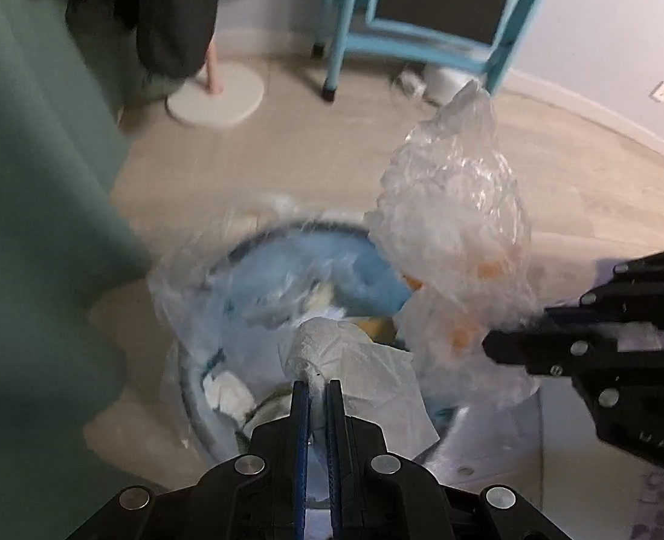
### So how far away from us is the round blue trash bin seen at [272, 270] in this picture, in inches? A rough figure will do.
12 in

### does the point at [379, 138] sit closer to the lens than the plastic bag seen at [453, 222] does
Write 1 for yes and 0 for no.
0

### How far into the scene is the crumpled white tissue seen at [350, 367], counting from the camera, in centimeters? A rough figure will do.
12 cm

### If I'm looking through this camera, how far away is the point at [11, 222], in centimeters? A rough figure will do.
28 cm

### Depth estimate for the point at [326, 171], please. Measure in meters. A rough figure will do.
0.70 m

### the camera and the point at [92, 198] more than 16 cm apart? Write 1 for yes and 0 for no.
1

